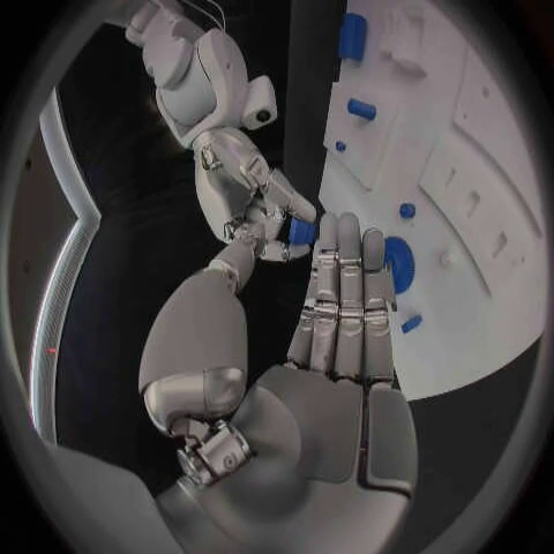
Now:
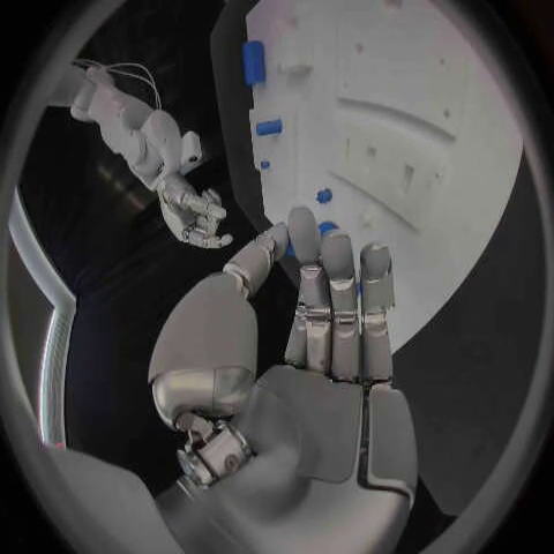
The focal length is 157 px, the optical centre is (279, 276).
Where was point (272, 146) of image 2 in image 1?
[355, 130]
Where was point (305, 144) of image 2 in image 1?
[398, 147]
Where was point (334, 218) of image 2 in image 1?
[409, 239]
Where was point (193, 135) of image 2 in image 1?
[267, 84]
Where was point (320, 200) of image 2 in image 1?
[404, 214]
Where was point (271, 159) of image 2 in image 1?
[349, 144]
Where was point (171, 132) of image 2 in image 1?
[243, 72]
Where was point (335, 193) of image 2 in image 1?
[420, 215]
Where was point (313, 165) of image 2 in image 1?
[402, 173]
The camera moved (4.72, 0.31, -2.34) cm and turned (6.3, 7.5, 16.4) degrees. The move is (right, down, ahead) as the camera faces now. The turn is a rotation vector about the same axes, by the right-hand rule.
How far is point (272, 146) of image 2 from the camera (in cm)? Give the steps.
Match in image 1: (355, 130)
Lens distortion: too large to triangulate
Depth by eye ≈ 21.8 cm
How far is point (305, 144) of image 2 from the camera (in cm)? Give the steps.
Match in image 1: (398, 147)
Lens distortion: too large to triangulate
Depth by eye ≈ 17.3 cm
